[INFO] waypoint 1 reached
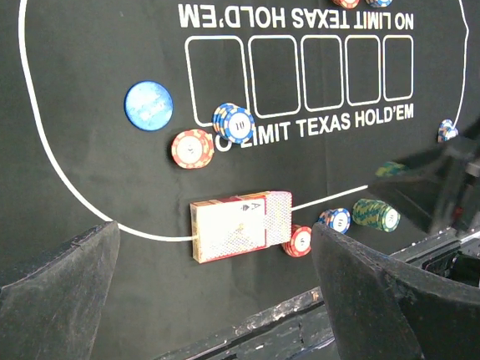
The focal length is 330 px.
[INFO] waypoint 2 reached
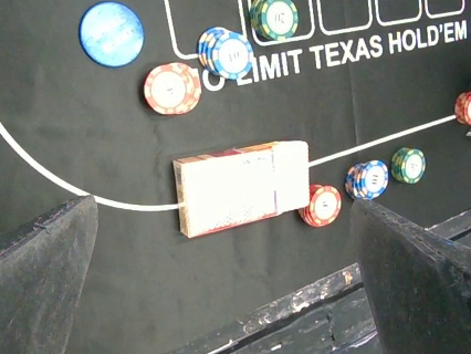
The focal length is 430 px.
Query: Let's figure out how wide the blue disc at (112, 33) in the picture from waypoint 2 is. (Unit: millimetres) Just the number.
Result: 49
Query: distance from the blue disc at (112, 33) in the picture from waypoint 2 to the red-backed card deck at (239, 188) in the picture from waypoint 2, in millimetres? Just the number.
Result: 166
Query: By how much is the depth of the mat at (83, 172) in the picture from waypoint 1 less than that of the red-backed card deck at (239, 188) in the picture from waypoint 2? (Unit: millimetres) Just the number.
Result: 71
